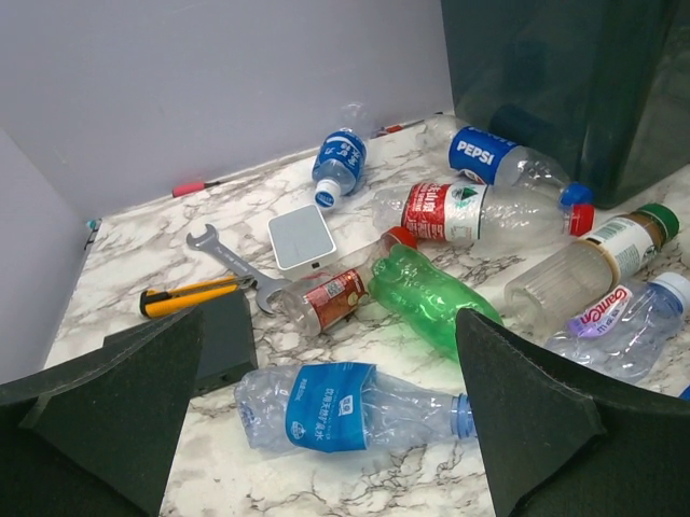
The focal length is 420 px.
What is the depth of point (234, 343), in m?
0.412
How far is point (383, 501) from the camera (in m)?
0.309
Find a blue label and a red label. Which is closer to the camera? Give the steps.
Blue label: pixel (325, 417), depth ≈ 32.0 cm
Red label: pixel (425, 209), depth ≈ 45.0 cm
Depths: 32.0 < 45.0
Closer: blue label
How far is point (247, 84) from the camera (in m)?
0.618
